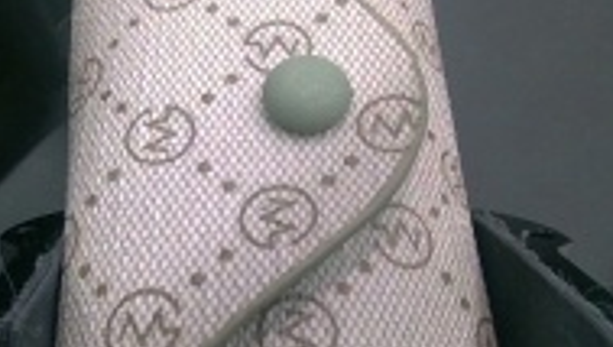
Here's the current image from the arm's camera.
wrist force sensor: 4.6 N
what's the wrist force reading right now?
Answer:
The wrist force sensor reads 4.6 N.
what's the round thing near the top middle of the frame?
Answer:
It looks like a smooth, pale green button or snap.
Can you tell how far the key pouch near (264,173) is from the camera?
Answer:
about 0.077 m
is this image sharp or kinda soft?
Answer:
It's a bit soft and grainy, with fine detail looking low-res.
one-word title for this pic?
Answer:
Pouch
